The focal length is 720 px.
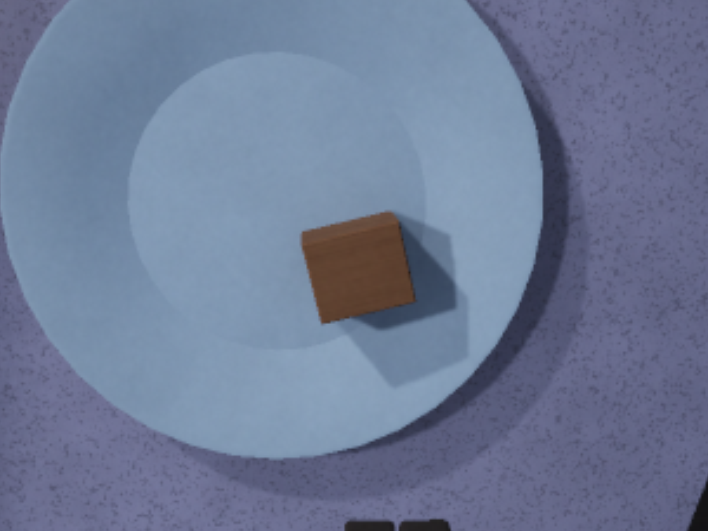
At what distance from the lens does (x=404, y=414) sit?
0.381m

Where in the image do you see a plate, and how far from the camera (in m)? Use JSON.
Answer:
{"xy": [253, 149], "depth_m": 0.364}

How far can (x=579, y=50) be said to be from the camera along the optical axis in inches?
14.50

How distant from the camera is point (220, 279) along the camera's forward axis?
14.84 inches

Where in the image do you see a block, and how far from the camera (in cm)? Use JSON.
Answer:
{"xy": [357, 267], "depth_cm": 34.2}

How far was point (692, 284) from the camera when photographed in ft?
1.306

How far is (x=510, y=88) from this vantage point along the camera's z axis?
34.9 cm

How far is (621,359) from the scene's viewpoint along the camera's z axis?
405 millimetres

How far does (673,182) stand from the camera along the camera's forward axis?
385mm

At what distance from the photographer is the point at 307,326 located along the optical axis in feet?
1.264
